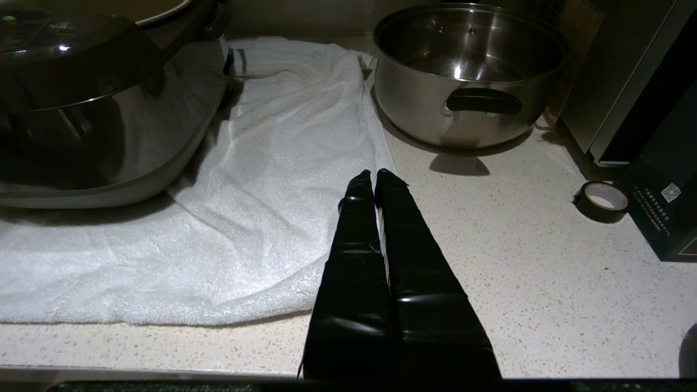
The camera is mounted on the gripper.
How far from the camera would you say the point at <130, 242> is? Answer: 36.2 cm
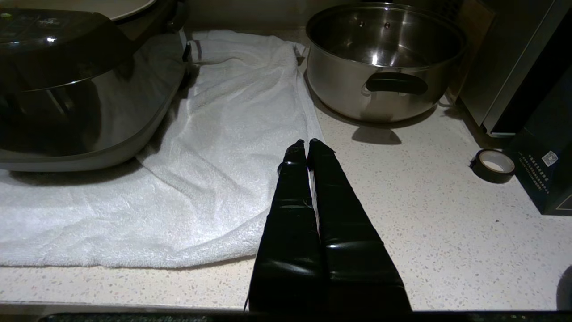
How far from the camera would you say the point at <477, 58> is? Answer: 43.6 cm
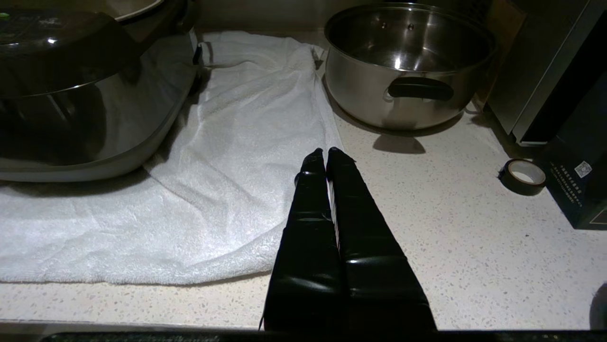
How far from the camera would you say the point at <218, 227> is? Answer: 34.4 cm
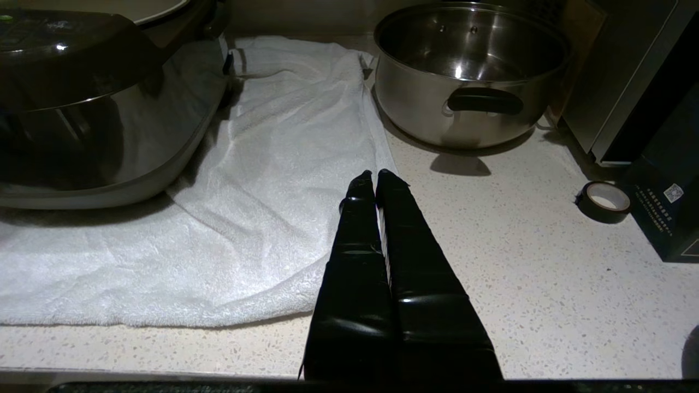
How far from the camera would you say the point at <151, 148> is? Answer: 33.4 cm
